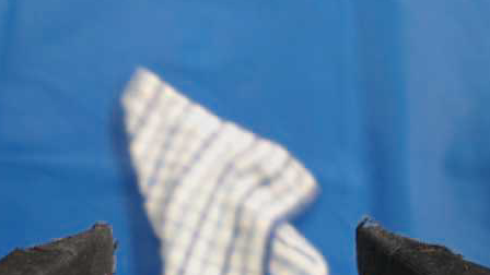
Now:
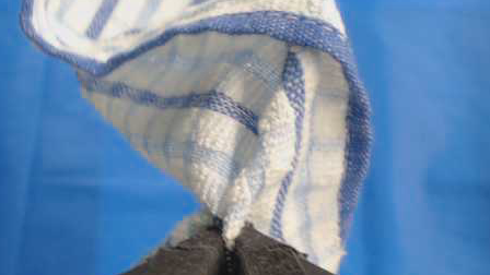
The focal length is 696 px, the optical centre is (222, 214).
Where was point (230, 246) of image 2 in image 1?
moved
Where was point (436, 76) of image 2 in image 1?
[460, 31]
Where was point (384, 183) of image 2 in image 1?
[400, 156]
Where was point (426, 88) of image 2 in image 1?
[447, 45]
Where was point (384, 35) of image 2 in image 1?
out of view
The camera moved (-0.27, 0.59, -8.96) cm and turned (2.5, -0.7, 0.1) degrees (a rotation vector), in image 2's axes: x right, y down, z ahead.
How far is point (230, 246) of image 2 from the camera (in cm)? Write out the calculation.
Match in image 1: it moved, so can't triangulate
Estimated depth ~ 15.0 cm
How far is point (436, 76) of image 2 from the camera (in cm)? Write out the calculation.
Match in image 1: (460, 31)
Lens distortion: small
Corrected for the turn = (460, 31) rotated by (-2.5, 0.7, -0.1) degrees = (467, 62)
Shift in x = 467 - 436 = 31 px
Pixels from centre = 467 - 222 = 245 px
Depth = (focal length * move right - pixels from centre * move ahead) / shift = (696 * (-0.27) - 245 * (-8.96)) / 31 = (-187.92 - (-2195.2)) / 31 = 2007.28 / 31 = 64.8 cm
